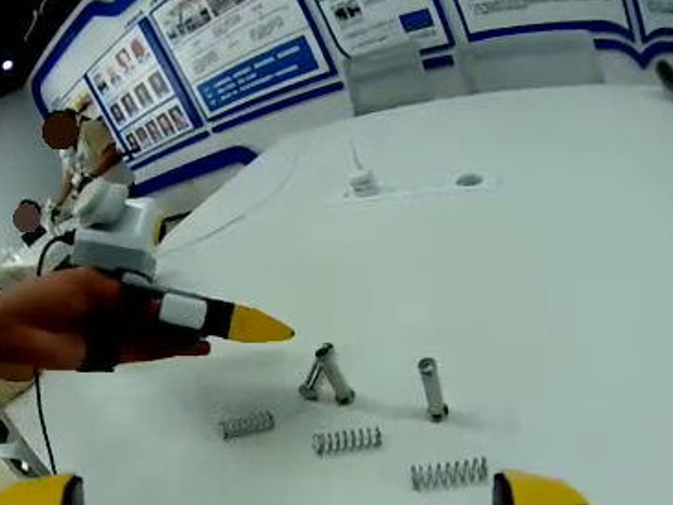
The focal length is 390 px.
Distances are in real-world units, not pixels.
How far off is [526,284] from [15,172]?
495.1cm

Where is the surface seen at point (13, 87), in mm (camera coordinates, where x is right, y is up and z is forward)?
(-3805, 2222, 3211)

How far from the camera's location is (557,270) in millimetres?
339

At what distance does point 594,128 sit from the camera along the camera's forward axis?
584 millimetres

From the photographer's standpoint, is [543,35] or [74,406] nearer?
[74,406]

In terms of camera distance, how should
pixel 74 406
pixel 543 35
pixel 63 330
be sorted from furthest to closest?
pixel 543 35, pixel 74 406, pixel 63 330

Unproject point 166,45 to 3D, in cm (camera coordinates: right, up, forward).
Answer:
(-122.9, 164.3, 247.4)

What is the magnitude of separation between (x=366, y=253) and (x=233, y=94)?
2529 millimetres

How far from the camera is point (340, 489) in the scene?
23.3cm

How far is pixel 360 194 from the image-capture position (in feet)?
2.035

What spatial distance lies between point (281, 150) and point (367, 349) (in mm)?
917

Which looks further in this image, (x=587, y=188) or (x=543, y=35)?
(x=543, y=35)

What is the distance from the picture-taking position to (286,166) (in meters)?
0.961

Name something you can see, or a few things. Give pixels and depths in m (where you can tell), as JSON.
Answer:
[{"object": "springs", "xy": [347, 439], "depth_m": 0.262}, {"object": "pins", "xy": [430, 387], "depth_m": 0.240}, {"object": "desk", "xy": [651, 266]}]

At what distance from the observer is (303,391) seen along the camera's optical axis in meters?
0.315

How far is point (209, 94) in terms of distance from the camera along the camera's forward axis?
2.660m

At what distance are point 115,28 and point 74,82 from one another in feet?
3.190

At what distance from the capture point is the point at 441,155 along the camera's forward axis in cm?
67.2
